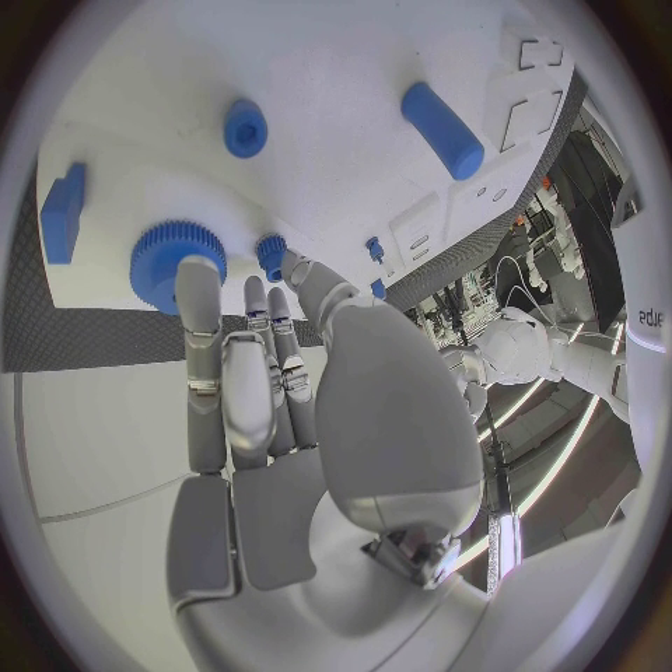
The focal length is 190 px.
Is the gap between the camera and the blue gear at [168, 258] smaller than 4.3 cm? No.
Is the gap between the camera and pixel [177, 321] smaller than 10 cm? No.
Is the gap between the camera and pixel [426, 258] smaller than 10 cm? No.
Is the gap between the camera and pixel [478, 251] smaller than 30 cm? No.
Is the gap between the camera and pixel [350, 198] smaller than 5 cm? No.
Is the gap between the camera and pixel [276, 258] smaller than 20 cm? Yes.
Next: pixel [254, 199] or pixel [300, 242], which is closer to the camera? Pixel [254, 199].
